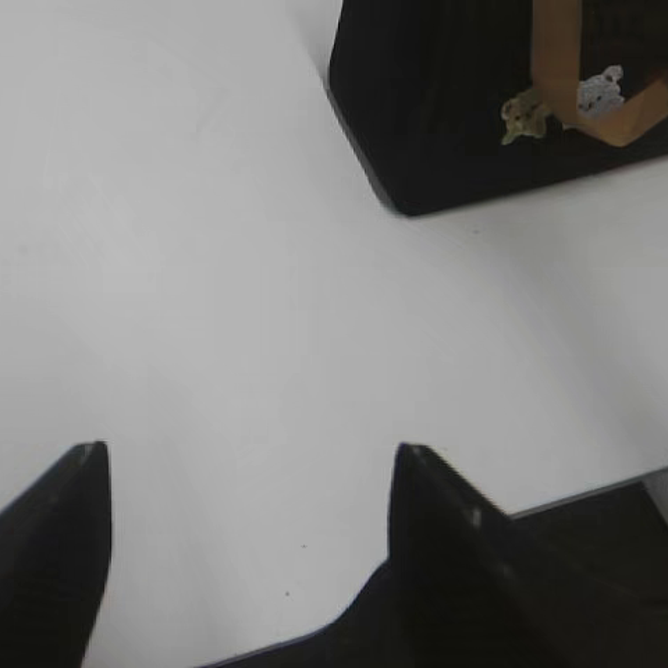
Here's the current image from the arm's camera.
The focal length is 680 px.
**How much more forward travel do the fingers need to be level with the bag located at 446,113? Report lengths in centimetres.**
27.5 centimetres

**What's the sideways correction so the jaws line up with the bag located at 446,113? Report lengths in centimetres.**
right by 10.4 centimetres

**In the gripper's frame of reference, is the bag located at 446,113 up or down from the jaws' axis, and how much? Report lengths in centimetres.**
up by 4.5 centimetres

